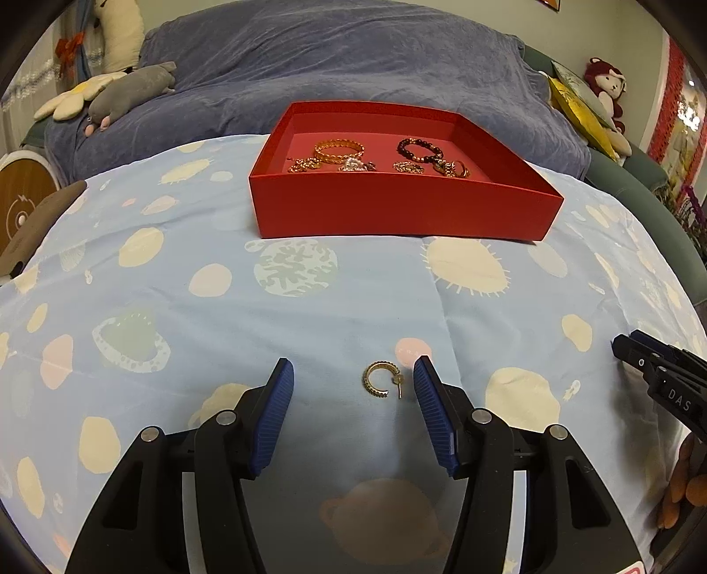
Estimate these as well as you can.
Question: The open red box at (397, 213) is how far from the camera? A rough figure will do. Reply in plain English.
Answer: 18 cm or so.

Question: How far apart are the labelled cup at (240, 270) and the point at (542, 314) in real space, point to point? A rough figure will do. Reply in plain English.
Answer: This image doesn't seem to have a labelled cup in it.

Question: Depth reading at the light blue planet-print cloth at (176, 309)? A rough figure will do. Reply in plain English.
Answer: It's 14 cm away.

